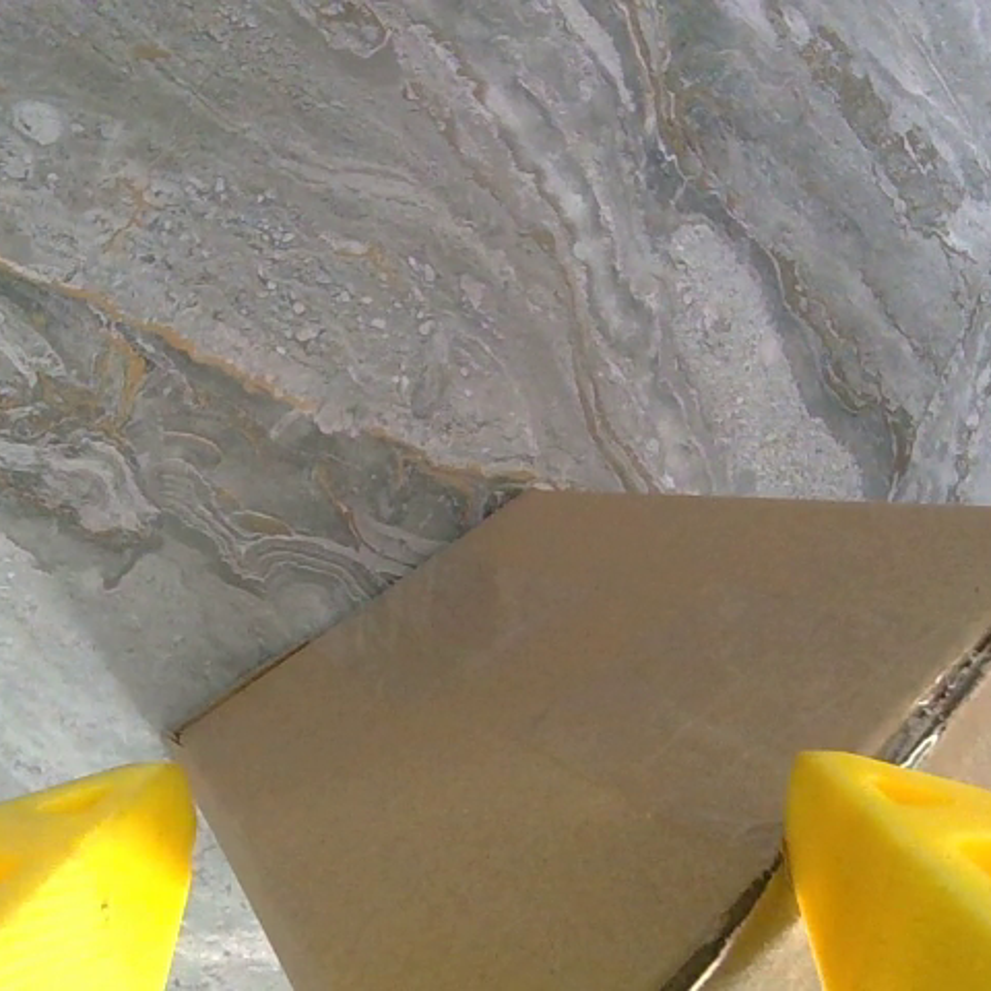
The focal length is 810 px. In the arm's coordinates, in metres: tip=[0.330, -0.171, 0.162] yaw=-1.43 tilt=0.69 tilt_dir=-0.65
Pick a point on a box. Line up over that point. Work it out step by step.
Box: pixel (513, 779)
Spot straight below the gripper: (209, 635)
Error right in the picture ≈ 0.018 m
Error up in the picture ≈ -0.008 m
Picture right, in the arm's axes = (cos(yaw), sin(yaw)) = (cos(-1.43), sin(-1.43)) = (0.140, -0.990)
Picture up, in the arm's axes = (-sin(yaw), cos(yaw)) = (0.990, 0.140)
Move = error right × picture right + error up × picture up = 0.018 × (0.140, -0.990) + (-0.008) × (0.990, 0.140) = (-0.005, -0.019) m
Goal = tip + move = (0.330, -0.171) + (-0.005, -0.019) = (0.325, -0.190) m
Length of the move = √((-0.005)² + (-0.019)²) = 0.01965 m
Lined up to begin with (within 0.02 m)? 0.01965 < 0.02, so yes
